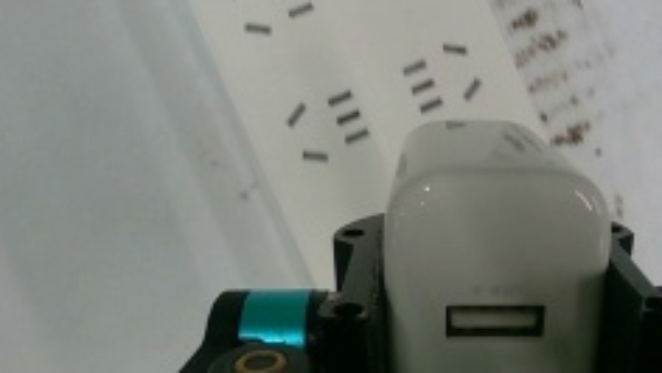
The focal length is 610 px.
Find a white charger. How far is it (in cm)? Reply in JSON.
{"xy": [497, 231], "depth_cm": 8.6}
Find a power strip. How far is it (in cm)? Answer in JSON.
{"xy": [354, 40], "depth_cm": 18.7}
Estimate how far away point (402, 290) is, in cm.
8.9
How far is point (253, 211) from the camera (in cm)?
21.1
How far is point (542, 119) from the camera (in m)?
0.223
